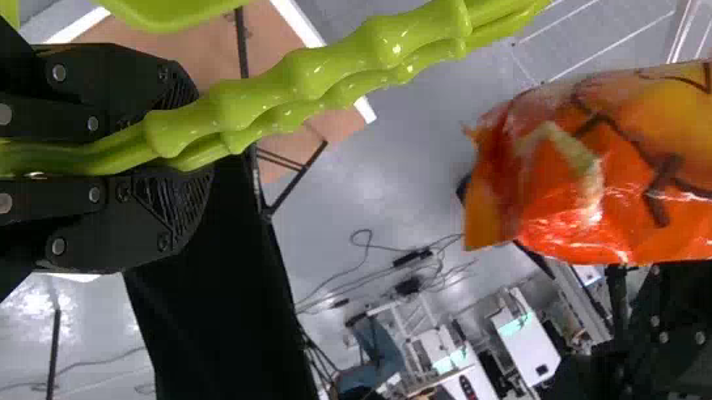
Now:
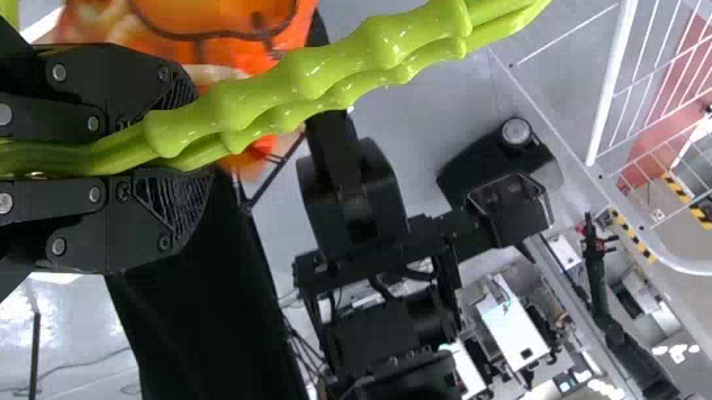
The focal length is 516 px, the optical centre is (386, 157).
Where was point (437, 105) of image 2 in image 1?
[460, 116]
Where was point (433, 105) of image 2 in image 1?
[456, 116]
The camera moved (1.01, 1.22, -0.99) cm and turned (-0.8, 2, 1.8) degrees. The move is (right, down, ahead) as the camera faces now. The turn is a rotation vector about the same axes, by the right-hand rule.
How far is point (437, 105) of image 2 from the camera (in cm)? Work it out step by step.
Match in image 1: (460, 116)
Lens distortion: small
Without the rotation = (460, 116) rotated by (0.8, -2, -1.8) degrees = (440, 107)
Disparity in x = 440 - 437 = 3 px, too small to triangulate
Estimated depth ≈ 211.9 cm
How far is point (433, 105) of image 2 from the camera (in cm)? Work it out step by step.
Match in image 1: (456, 116)
Lens distortion: small
Without the rotation = (456, 116) rotated by (0.8, -2, -1.8) degrees = (436, 107)
Disparity in x = 436 - 433 = 3 px, too small to triangulate
Estimated depth ≈ 210.9 cm
